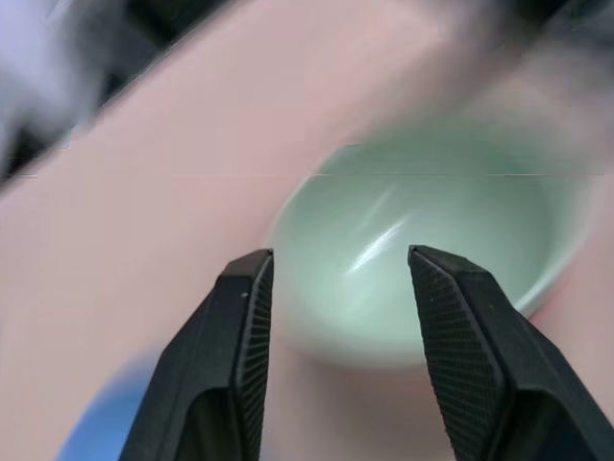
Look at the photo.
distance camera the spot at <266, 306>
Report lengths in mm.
84 millimetres
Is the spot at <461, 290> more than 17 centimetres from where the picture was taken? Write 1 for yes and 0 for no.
0
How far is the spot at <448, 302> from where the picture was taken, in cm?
8 centimetres
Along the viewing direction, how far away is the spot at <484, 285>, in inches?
3 inches
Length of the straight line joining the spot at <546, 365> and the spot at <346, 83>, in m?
0.33 metres
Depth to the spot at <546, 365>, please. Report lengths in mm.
61 millimetres
